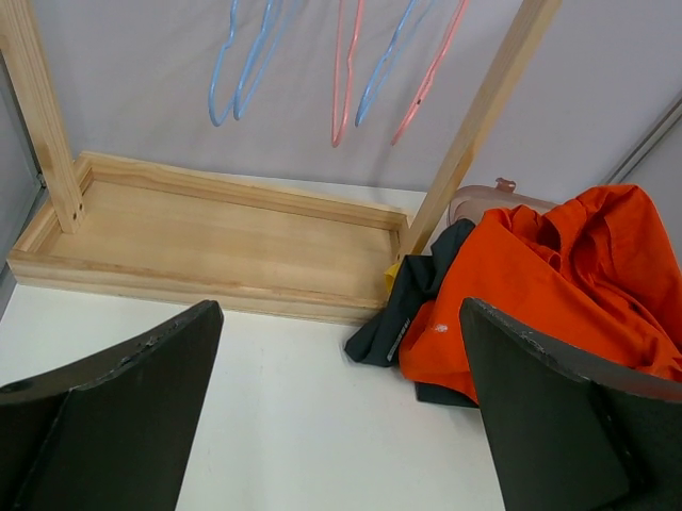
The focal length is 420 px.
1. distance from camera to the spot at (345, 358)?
Somewhere near 57.8 centimeters.
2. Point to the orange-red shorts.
(554, 277)
